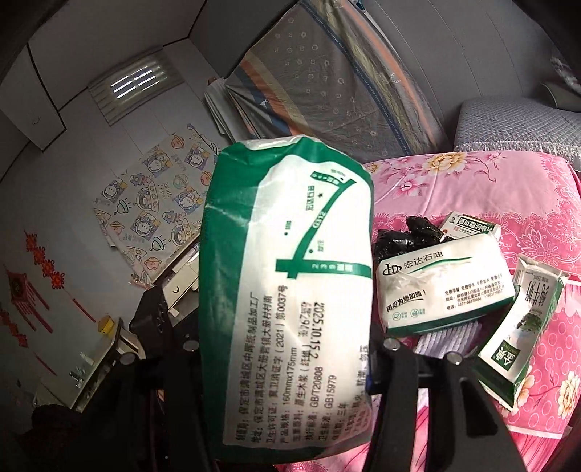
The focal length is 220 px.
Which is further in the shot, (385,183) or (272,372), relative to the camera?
(385,183)

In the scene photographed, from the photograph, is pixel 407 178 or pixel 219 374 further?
pixel 407 178

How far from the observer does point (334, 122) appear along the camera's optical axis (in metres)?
1.469

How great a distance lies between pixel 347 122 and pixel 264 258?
5.421ft

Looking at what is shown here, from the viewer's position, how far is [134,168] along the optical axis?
1869mm

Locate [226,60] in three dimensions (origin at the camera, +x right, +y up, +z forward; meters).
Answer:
(-0.811, 2.360, 1.995)

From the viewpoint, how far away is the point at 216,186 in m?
0.094

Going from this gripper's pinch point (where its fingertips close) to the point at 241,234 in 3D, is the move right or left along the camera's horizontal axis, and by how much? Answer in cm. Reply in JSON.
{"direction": "left", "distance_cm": 2.0}

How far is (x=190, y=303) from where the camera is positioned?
7.204 ft

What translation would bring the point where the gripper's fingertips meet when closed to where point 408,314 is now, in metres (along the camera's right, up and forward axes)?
(0.117, -0.032, 0.066)

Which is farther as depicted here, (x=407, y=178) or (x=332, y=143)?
(x=332, y=143)

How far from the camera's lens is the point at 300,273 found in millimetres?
81

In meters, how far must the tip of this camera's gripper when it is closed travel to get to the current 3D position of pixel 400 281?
0.136

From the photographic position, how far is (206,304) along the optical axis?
0.074 m

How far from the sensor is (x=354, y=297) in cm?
8.0

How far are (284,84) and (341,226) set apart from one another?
6.118ft

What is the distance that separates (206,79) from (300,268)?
10.946 ft

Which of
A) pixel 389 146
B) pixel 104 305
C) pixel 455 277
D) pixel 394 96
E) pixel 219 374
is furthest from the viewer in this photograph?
pixel 104 305

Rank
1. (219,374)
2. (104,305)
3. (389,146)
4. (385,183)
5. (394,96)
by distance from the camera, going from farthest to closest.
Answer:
(104,305)
(389,146)
(394,96)
(385,183)
(219,374)

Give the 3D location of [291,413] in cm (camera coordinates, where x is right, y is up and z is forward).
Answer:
(0.0, -6.0, 6.4)

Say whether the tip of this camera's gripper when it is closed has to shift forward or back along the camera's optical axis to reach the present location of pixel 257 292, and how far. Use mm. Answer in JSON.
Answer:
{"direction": "back", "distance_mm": 52}

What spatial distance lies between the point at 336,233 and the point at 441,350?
199 mm

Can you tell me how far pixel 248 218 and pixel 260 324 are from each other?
0.134ft

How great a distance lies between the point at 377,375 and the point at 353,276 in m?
0.042

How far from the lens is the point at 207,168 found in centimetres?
235.5

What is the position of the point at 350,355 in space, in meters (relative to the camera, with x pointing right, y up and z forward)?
(0.022, -0.040, 0.074)

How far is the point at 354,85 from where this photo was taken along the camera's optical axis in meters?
1.130
